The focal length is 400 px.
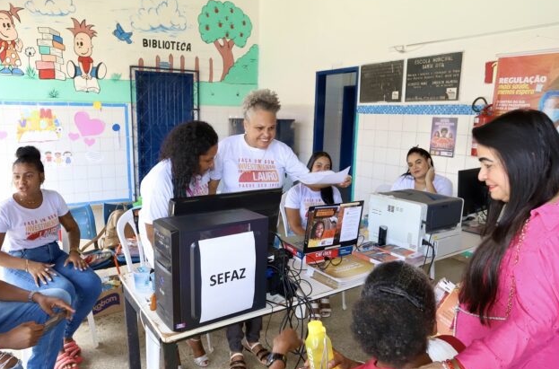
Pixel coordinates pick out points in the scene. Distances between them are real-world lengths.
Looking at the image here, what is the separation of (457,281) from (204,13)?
5091 millimetres

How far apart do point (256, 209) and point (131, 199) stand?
16.0ft

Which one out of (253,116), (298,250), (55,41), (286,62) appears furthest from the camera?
(286,62)

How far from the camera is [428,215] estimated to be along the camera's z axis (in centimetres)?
229

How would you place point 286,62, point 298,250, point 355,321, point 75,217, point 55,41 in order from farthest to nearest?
point 286,62, point 55,41, point 75,217, point 298,250, point 355,321

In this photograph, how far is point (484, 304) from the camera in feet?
3.91

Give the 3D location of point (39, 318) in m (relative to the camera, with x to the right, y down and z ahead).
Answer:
(-1.17, 0.65, 1.89)

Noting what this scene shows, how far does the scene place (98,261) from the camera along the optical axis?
2665 mm

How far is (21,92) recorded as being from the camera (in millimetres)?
5099

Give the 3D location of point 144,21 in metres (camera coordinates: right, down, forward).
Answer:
(-1.94, -2.33, 5.76)

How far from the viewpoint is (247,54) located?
6.68m

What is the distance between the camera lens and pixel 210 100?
21.1ft

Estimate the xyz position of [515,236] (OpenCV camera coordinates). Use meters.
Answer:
(0.63, 0.14, 1.11)

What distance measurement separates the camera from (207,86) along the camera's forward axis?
638 centimetres

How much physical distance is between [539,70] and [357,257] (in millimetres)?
2506

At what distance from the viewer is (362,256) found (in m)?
2.24

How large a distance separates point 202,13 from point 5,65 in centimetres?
281

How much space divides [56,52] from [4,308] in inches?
174

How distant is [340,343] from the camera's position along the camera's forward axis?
271 centimetres

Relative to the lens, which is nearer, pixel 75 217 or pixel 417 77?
pixel 75 217

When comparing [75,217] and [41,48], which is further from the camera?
[41,48]

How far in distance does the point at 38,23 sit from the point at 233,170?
4315 mm

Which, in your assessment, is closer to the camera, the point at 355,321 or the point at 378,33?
the point at 355,321
